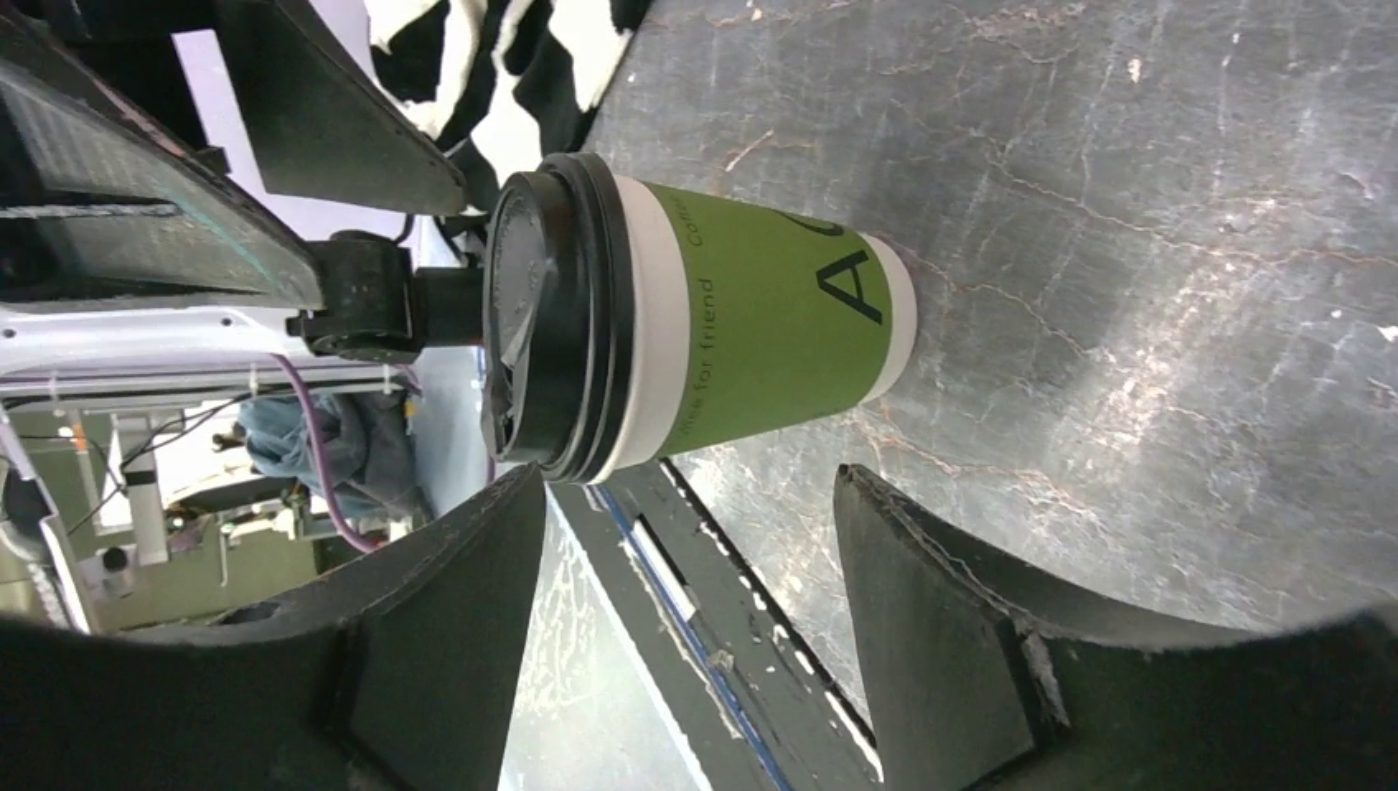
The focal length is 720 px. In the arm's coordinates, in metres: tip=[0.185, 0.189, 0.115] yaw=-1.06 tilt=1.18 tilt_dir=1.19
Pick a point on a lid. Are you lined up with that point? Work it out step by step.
Lid: pixel (561, 300)
Where the gripper would land if it went straight down: (1000, 437)
Error right in the image ≈ -0.029 m
Error up in the image ≈ 0.038 m
Image right, in the arm's axes = (cos(yaw), sin(yaw)) = (cos(-1.06), sin(-1.06)) = (0.489, -0.872)
Image up, in the arm's axes = (-sin(yaw), cos(yaw)) = (0.872, 0.489)
Move = error right × image right + error up × image up = -0.029 × (0.489, -0.872) + 0.038 × (0.872, 0.489) = (0.019, 0.044) m
New position = tip + move = (0.185, 0.189) + (0.019, 0.044) = (0.204, 0.233) m
Distance to move = √(0.019² + 0.044²) = 0.048 m
Lined up (within 0.02 m)? 0.048 ≥ 0.02, so no
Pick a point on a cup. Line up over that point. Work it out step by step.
Cup: pixel (701, 317)
Where the gripper would land if it went straight down: (1000, 437)
Error right in the image ≈ -0.023 m
Error up in the image ≈ 0.035 m
Image right, in the arm's axes = (cos(yaw), sin(yaw)) = (cos(-1.06), sin(-1.06)) = (0.489, -0.872)
Image up, in the arm's axes = (-sin(yaw), cos(yaw)) = (0.872, 0.489)
Move = error right × image right + error up × image up = -0.023 × (0.489, -0.872) + 0.035 × (0.872, 0.489) = (0.019, 0.037) m
New position = tip + move = (0.185, 0.189) + (0.019, 0.037) = (0.204, 0.226) m
Distance to move = √(0.019² + 0.037²) = 0.042 m
Lined up before the move (within 0.02 m)? 0.042 ≥ 0.02, so no
